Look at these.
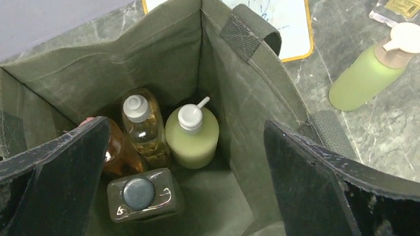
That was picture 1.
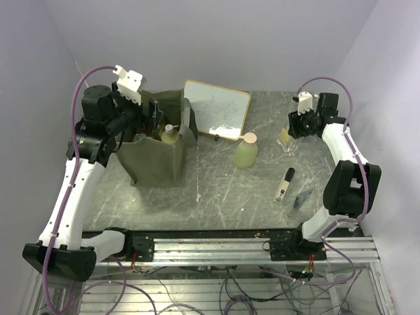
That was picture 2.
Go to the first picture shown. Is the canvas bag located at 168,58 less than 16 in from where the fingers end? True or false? True.
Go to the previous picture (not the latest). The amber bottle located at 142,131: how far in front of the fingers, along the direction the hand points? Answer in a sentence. Ignoring sideways offset, the amber bottle located at 142,131 is ahead of the fingertips along the gripper's pointing direction by 4.3 in.
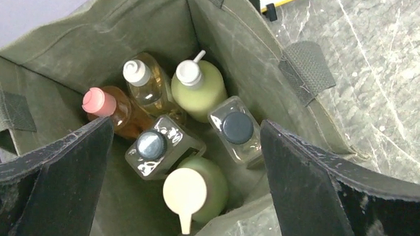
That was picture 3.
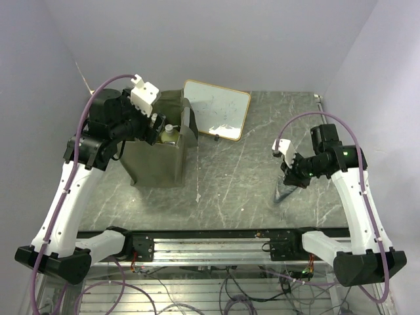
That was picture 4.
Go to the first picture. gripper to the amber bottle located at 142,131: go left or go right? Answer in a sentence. With the gripper as reference, the amber bottle located at 142,131 sits to the left.
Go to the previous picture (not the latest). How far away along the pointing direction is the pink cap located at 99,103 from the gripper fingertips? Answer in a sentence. Moving straight along its axis, the tool tip reaches the level of the pink cap located at 99,103 after 4.7 in.
